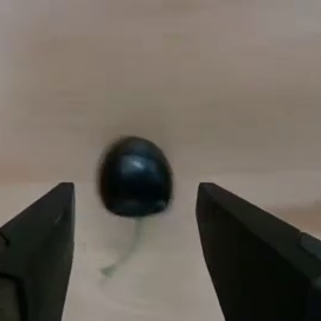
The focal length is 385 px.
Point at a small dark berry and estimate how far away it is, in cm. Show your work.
Position in the image: (135, 177)
Edges: (135, 136), (135, 217)
Size in pixels = 217 - 136 = 81 px
Real size ≈ 2.6 cm
Distance from the camera = focal length * real size / size in pixels = 385 * 2.6 / 81 = 12.4 cm
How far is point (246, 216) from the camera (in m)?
0.083
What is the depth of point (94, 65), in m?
0.126
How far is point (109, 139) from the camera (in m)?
0.136
